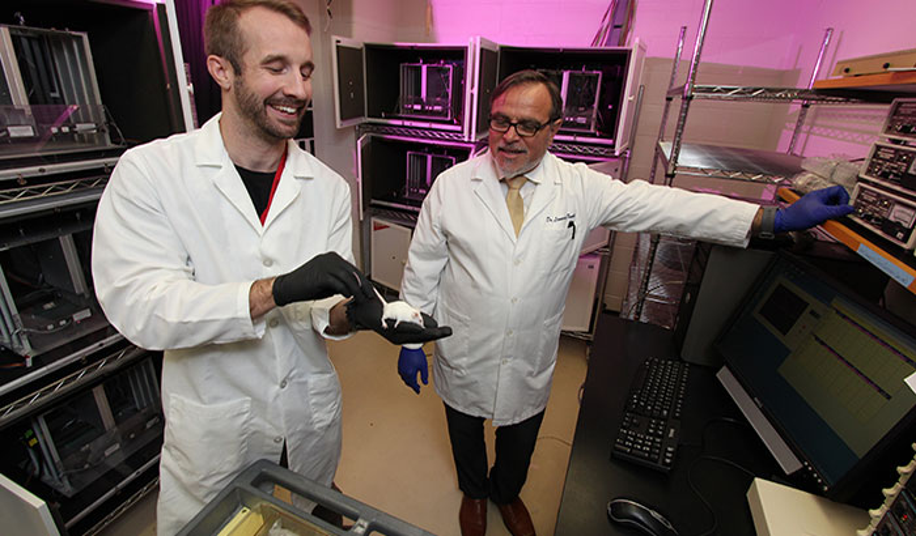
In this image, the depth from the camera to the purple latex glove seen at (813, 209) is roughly 1.18 meters.
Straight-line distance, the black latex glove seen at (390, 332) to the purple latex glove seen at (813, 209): 0.99 meters.
